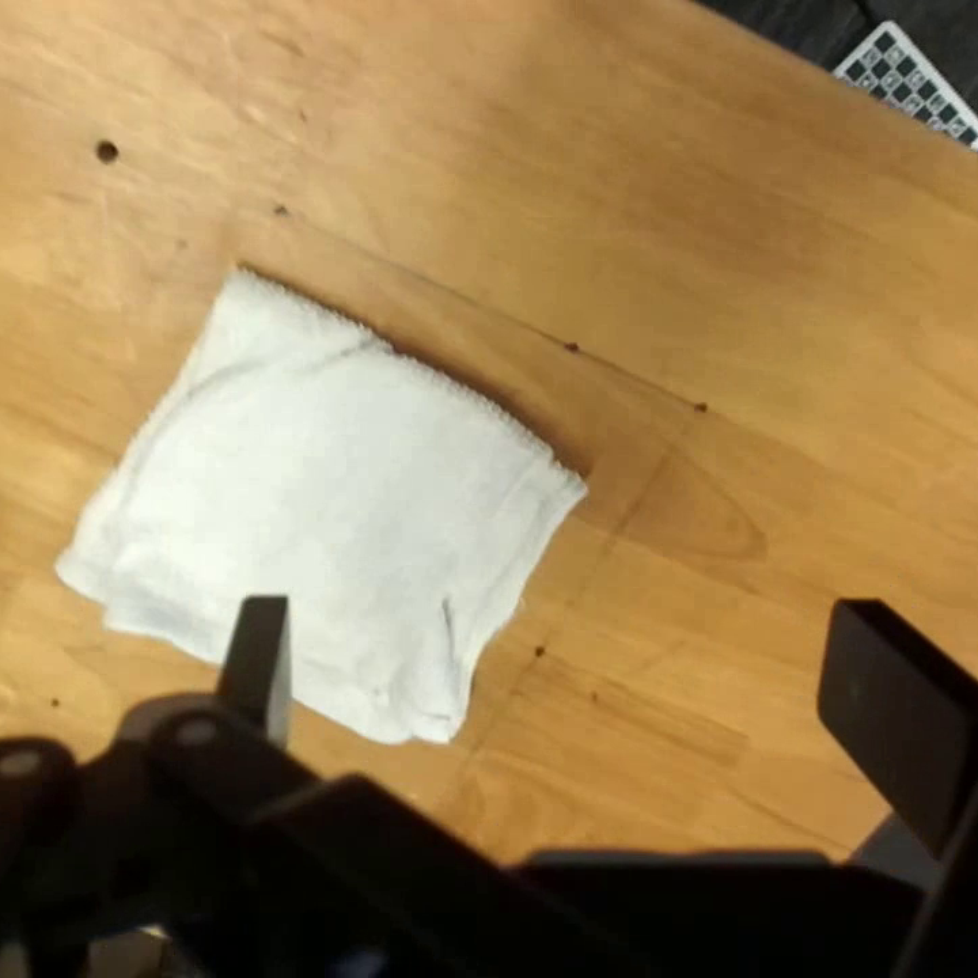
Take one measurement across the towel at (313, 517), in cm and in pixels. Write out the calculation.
Real size ≈ 20.2 cm
Opposite edges: (143, 427), (505, 620)
Size in the image = √((505 - 143)² + (620 - 427)²) = 410 px
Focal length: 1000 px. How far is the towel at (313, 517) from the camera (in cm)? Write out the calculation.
Depth = focal length × real size / size in the image = 1000 × 20.2 / 410 = 49.3 cm
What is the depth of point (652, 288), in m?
0.440
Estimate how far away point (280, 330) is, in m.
0.443
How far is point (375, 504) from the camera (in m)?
0.474
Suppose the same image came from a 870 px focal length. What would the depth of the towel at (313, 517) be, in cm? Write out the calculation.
Depth = focal length × real size / size in the image = 870 × 20.2 / 410 = 42.9 cm
